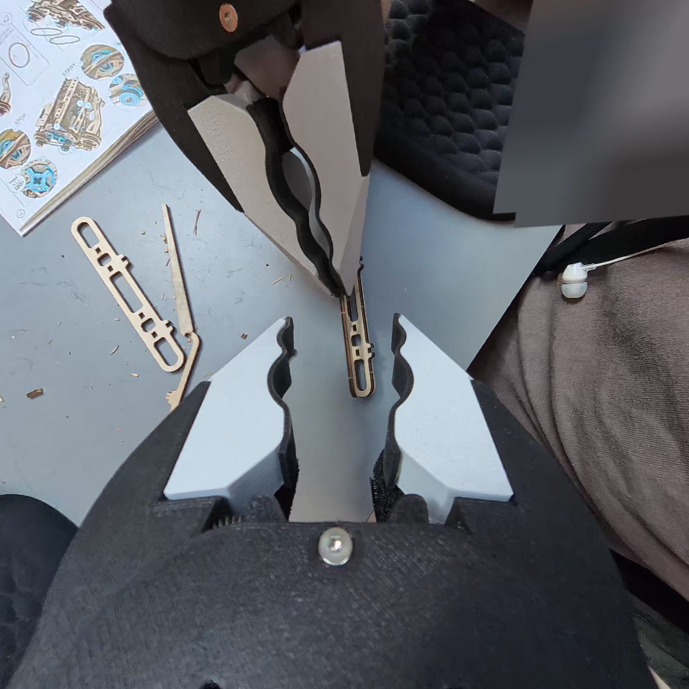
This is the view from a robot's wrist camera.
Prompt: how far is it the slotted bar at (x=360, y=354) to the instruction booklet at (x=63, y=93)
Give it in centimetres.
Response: Approx. 28.4 centimetres

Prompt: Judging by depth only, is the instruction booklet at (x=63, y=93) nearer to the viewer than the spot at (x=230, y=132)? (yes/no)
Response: No

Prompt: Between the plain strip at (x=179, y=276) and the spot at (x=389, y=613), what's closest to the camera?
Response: The spot at (x=389, y=613)

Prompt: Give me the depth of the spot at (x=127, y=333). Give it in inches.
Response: Approx. 7.8 inches

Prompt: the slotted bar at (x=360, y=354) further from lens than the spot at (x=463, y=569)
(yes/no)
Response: Yes

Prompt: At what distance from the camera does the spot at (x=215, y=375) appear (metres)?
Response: Approx. 0.095 metres

